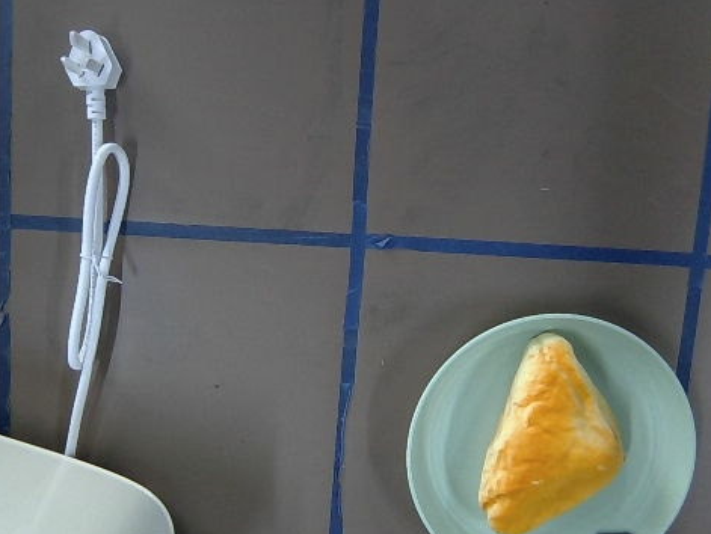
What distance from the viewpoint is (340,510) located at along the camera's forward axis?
502 millimetres

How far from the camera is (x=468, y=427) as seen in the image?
48.8 cm

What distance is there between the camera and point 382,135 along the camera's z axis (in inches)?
18.59

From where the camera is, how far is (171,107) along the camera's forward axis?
1.531 ft

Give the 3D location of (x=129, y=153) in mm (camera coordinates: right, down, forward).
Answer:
(-153, -77, 469)

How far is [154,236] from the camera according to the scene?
0.476 meters

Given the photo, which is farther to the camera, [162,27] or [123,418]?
[123,418]

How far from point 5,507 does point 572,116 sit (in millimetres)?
434

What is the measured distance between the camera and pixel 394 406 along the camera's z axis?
1.620 feet

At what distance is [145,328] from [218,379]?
0.062m

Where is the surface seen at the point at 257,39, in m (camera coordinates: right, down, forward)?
(-0.065, -0.149, 0.463)

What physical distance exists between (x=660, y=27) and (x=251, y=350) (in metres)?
0.348

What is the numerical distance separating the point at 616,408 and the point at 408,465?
15.1 cm

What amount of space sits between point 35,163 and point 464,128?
0.291 metres

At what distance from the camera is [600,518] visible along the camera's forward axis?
49.7 centimetres

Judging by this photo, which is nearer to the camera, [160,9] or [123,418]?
[160,9]

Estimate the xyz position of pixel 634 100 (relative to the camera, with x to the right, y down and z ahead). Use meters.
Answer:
(0.185, -0.110, 0.474)

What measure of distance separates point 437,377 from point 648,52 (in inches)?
10.08

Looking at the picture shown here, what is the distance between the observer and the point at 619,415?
49.0 cm

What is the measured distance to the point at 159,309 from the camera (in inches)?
18.98
